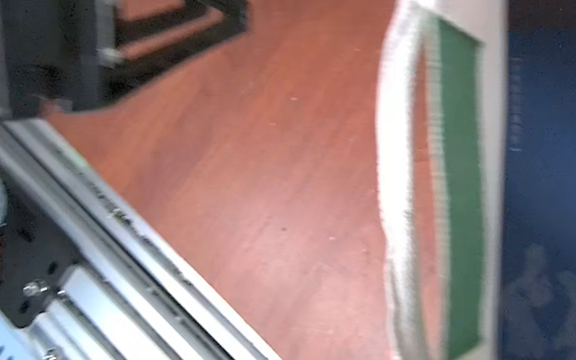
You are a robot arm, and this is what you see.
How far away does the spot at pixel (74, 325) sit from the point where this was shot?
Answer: 0.453 metres.
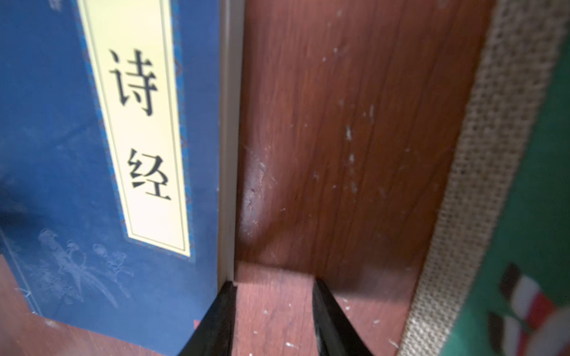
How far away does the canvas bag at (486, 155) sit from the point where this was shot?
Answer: 0.065 metres.
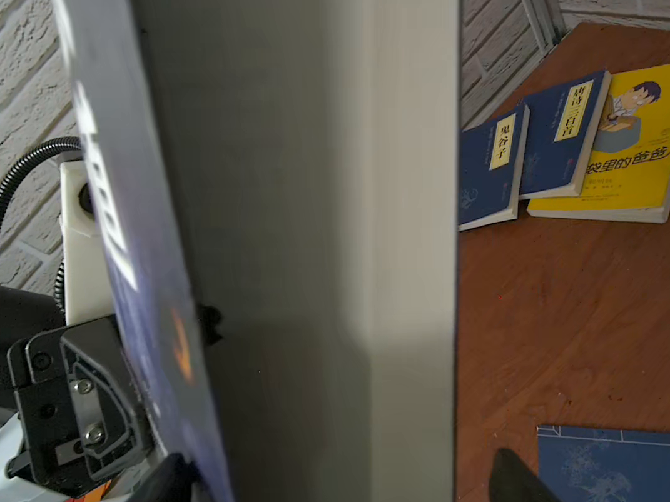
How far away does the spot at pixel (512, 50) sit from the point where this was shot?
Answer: 0.708 metres.
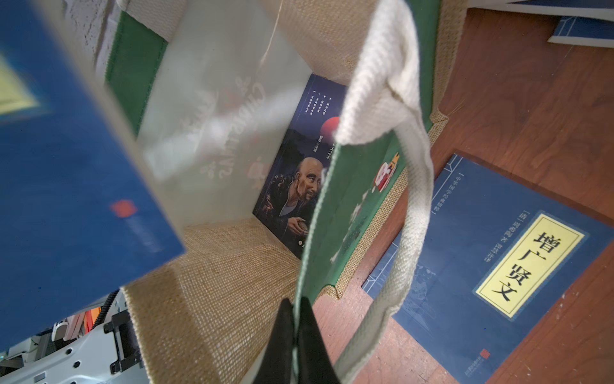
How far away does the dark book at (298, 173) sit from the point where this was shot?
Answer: 0.312 metres.
